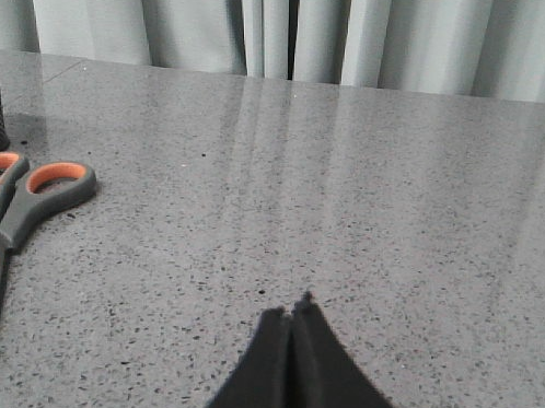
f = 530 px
Q: Along the viewing direction, how far away is the spot at pixel (524, 298)? Give it in inches. Tell me briefly.
A: The camera is 10.6 inches from the spot at pixel (524, 298).
Q: Tell me the distance from the viewpoint to the spot at pixel (213, 30). Give it in inches. Tell me briefly.
A: Its depth is about 26.1 inches.
Q: Estimate depth: the spot at pixel (482, 199). Give it in inches. Tell me briefly.
A: 14.8 inches from the camera.
Q: camera to the spot at pixel (9, 201) distance pls
Give it in inches. Tell me briefly.
A: The spot at pixel (9, 201) sits about 12.1 inches away.
